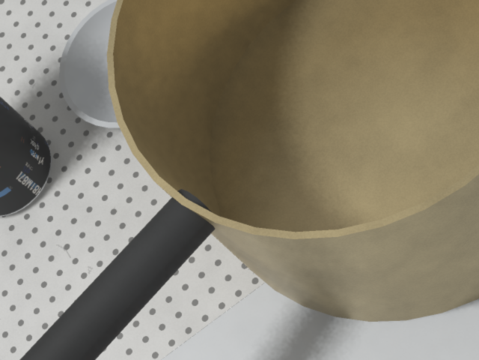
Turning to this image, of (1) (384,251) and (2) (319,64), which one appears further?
(2) (319,64)

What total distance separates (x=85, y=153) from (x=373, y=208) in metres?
0.164

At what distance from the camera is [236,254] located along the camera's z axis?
593 mm

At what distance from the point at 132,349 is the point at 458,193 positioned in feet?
0.704

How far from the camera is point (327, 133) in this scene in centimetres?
66.1

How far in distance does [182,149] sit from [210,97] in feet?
0.161

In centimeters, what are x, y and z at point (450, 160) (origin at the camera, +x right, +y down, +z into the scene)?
(9.9, -0.9, 63.3)

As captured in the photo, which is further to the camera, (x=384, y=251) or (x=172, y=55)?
(x=172, y=55)

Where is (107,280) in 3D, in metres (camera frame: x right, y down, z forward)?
(-0.052, 0.040, 0.531)

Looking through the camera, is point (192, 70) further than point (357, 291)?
Yes

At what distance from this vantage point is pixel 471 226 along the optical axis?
1.762 ft

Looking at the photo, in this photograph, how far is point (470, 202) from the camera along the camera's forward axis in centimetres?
51.8

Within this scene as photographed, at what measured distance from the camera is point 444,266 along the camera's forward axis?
0.560 m

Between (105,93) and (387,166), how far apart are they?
0.164m

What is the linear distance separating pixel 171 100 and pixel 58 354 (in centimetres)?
16.4

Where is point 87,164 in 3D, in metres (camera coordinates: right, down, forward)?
(-0.080, -0.008, 0.706)

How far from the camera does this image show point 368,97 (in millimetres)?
661

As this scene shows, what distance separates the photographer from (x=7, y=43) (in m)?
0.757

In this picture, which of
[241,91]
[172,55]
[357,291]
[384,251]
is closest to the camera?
[384,251]

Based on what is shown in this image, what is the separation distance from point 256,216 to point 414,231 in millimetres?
148

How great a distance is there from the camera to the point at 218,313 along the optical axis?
646 millimetres

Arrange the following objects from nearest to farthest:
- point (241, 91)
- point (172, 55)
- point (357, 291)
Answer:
point (357, 291) → point (172, 55) → point (241, 91)

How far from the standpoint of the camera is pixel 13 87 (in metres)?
0.744
